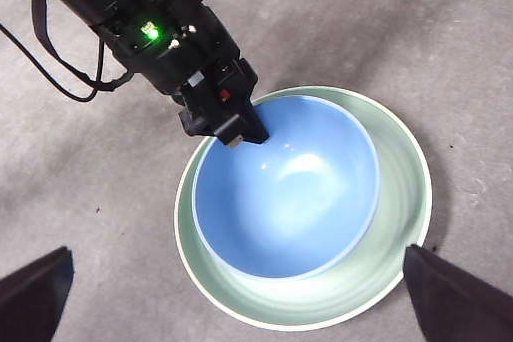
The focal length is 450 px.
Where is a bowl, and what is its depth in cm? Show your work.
Position in the image: (285, 188)
Edges: (286, 96), (286, 277)
Span in pixels = 277 - 96 = 181 px
Physical span ≈ 13.8 cm
Depth = focal length × physical span / span in pixels = 450 × 13.8 / 181 = 34.3 cm
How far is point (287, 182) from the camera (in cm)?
37.9
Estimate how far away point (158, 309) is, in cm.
37.1
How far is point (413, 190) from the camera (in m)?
0.345
